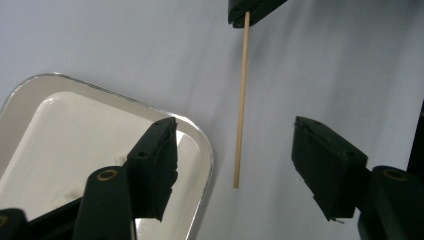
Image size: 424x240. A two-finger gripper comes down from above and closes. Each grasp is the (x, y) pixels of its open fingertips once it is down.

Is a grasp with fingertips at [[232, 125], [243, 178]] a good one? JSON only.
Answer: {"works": true}

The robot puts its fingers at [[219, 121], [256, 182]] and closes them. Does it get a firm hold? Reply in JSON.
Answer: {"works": true}

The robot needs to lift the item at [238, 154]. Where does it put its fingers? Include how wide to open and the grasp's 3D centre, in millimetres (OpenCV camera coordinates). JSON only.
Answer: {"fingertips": [[218, 151], [255, 152]], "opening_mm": 26, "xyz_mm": [17, 22, 152]}

